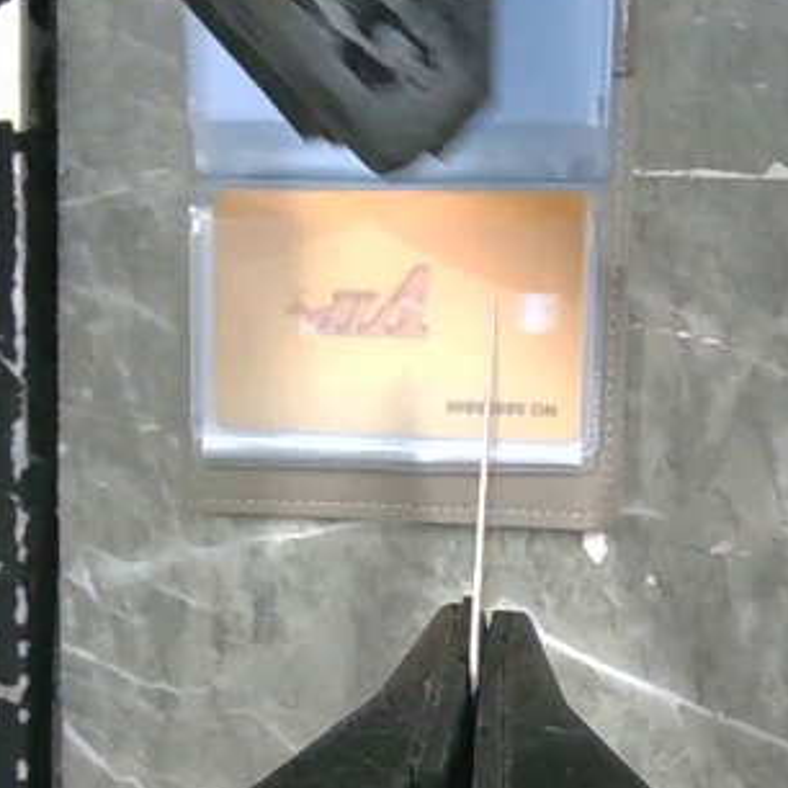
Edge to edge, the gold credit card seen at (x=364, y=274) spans five centimetres.
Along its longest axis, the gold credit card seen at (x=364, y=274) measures nine centimetres.
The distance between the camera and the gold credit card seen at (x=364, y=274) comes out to twenty-five centimetres.
